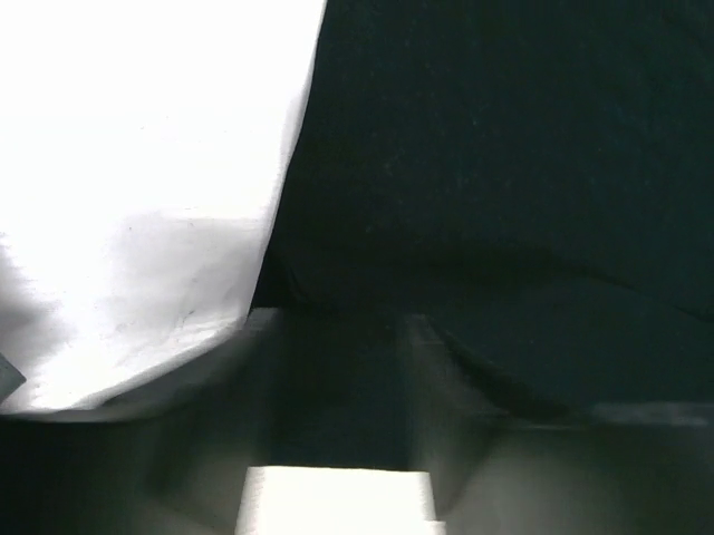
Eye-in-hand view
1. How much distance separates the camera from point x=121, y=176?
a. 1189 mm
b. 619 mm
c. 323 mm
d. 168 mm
d
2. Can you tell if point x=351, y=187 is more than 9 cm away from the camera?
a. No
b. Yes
b
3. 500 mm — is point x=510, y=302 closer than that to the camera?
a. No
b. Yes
b
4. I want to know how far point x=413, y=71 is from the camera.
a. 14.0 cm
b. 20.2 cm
b
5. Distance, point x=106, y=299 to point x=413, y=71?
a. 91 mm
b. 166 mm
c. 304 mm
b
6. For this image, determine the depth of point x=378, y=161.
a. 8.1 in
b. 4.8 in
a
